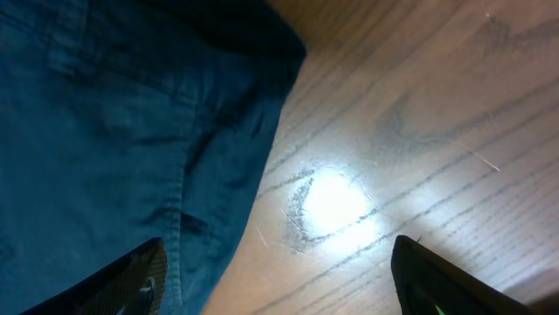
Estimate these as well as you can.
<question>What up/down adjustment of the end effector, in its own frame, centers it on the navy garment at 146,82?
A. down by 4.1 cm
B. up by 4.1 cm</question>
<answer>B. up by 4.1 cm</answer>
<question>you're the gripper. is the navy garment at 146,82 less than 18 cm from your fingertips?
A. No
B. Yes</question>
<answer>B. Yes</answer>
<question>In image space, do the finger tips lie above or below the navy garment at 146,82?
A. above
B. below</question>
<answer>B. below</answer>
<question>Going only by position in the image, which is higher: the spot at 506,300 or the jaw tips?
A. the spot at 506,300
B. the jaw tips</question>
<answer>B. the jaw tips</answer>
